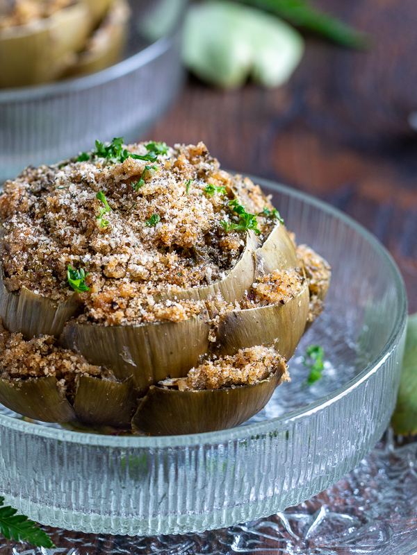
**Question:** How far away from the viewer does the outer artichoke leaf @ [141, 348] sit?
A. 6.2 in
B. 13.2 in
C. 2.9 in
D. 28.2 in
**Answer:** B.

